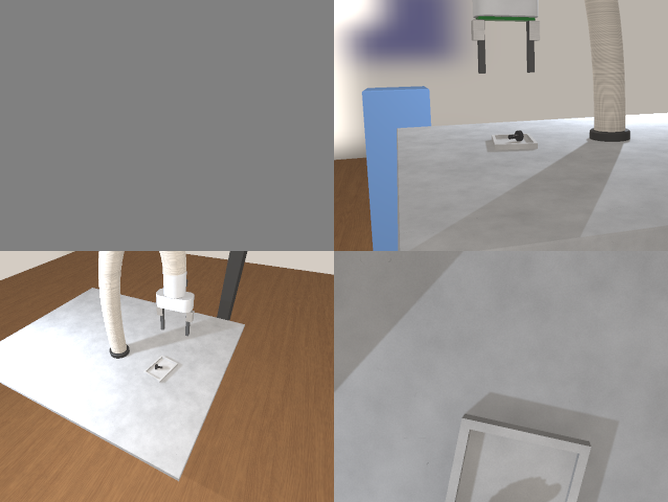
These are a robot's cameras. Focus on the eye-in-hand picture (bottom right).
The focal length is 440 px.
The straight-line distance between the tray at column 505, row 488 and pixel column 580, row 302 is 0.136 m.
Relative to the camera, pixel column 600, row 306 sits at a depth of 0.279 m.
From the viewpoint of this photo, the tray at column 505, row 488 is 0.304 m away.
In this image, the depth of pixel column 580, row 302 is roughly 0.280 m.
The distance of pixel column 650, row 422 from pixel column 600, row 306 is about 0.085 m.
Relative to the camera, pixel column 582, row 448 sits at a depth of 0.285 m.
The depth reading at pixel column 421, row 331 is 0.293 m.
